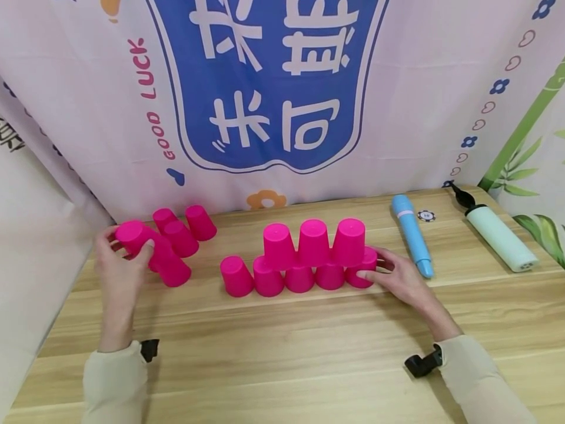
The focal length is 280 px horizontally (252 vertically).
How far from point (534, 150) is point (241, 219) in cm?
66.6

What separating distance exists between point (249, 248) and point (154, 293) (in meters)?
0.221

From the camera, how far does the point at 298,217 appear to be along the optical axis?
72.2 cm

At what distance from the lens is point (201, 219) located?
25.81 inches

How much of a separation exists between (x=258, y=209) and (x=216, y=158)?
0.198m

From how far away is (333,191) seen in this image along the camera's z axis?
751mm

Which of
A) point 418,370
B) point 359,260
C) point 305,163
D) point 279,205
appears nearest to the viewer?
point 418,370

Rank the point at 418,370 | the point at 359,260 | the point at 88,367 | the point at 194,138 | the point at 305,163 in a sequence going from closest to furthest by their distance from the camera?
the point at 88,367 < the point at 418,370 < the point at 359,260 < the point at 194,138 < the point at 305,163

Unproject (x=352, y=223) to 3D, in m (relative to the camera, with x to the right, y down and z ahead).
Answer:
(0.115, 0.021, 0.465)

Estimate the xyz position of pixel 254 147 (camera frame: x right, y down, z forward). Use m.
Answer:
(-0.060, -0.156, 0.618)

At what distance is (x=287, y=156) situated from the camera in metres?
0.640

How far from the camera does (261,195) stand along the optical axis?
0.725 metres

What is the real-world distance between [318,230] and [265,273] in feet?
0.436

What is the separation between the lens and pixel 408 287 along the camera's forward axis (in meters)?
0.464

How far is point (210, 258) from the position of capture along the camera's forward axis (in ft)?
2.095

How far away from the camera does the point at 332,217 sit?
714 millimetres

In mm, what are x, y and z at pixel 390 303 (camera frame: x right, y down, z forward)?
(202, 191, 533)

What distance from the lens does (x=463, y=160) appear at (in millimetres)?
699

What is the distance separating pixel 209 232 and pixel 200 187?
12.2cm

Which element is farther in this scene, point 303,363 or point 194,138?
point 194,138

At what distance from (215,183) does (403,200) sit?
455 millimetres

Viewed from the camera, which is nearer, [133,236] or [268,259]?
[133,236]

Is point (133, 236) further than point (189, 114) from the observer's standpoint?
No
